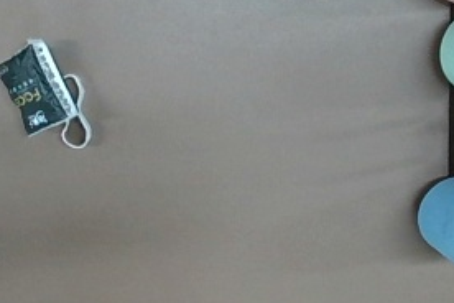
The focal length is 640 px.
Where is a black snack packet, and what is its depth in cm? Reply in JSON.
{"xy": [35, 83], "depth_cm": 57.1}
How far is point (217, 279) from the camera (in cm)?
64.7
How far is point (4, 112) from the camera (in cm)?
61.8
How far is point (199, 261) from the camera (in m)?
0.64
